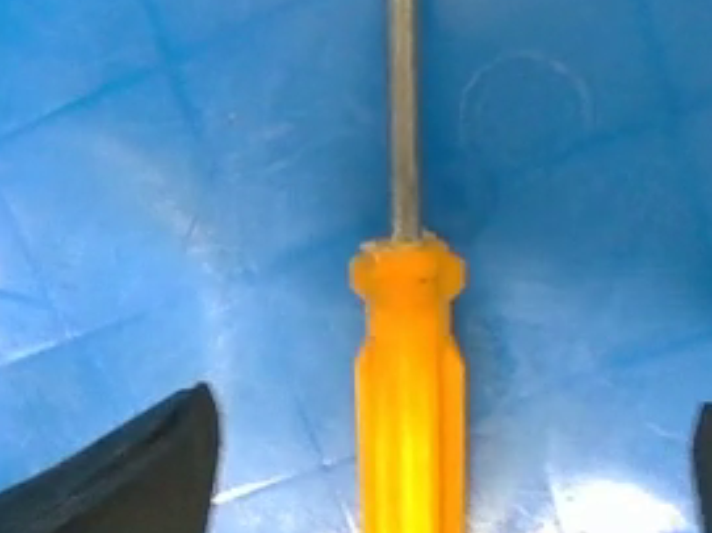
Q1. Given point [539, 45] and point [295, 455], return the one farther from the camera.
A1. point [295, 455]

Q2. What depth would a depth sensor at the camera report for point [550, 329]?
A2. 6.6 inches

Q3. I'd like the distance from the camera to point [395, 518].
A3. 6.4 inches

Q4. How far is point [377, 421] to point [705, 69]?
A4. 2.9 inches

